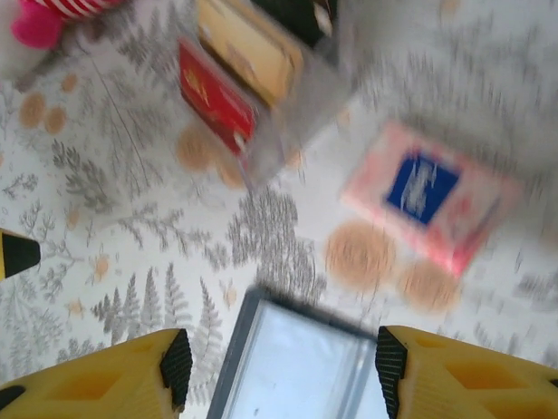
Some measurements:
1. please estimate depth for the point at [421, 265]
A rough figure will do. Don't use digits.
Two hundred millimetres
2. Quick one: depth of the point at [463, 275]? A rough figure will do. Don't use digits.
One hundred ninety-one millimetres
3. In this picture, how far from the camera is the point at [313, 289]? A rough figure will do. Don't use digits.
Two hundred twenty-two millimetres
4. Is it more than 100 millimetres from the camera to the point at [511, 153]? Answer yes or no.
Yes
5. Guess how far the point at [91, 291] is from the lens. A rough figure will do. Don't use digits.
Two hundred ninety-five millimetres
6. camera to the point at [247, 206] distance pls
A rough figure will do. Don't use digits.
Two hundred forty-eight millimetres
